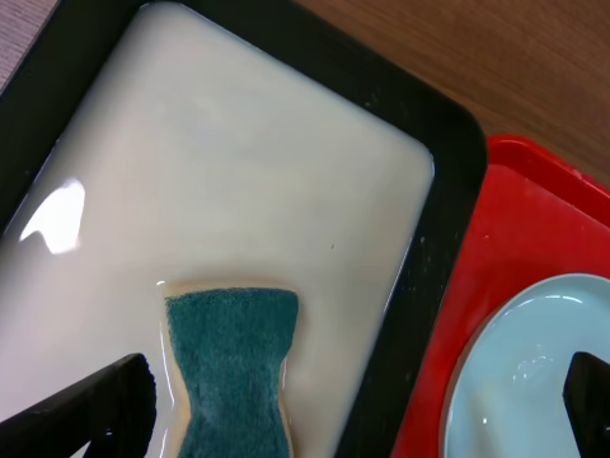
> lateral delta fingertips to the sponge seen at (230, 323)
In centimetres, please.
That's 5.2 cm left.
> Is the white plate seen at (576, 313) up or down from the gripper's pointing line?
Go down.
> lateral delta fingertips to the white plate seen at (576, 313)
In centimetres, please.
That's 14.1 cm right.
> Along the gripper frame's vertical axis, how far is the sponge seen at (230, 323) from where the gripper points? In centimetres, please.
Shift 3.5 cm down.
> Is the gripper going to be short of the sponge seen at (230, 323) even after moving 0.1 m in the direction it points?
No.
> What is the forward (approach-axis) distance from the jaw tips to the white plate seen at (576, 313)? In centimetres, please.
About 14.5 cm, forward only.
